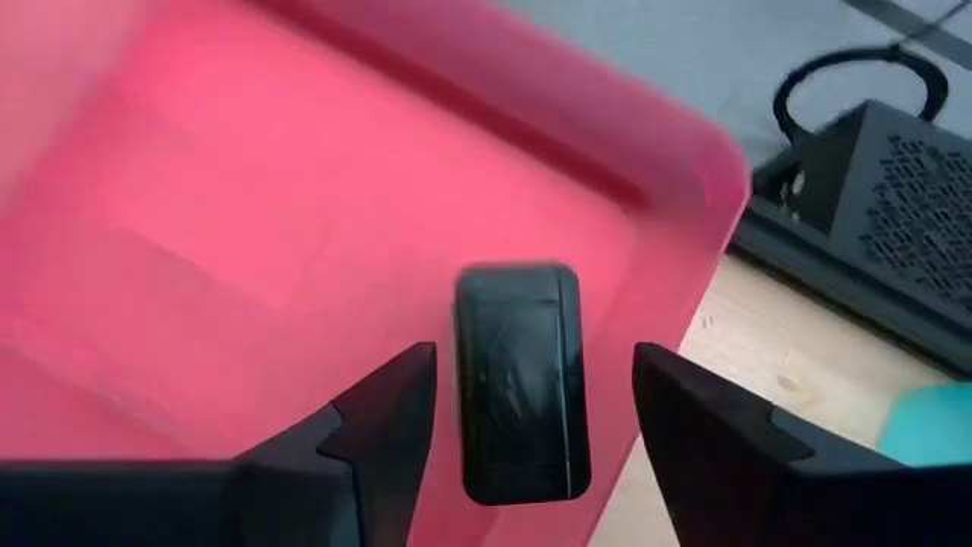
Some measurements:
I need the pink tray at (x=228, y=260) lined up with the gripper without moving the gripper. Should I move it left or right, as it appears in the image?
Right.
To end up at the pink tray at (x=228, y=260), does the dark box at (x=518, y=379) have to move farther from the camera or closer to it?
Farther.
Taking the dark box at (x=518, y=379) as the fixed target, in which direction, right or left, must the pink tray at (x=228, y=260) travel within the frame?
Right.
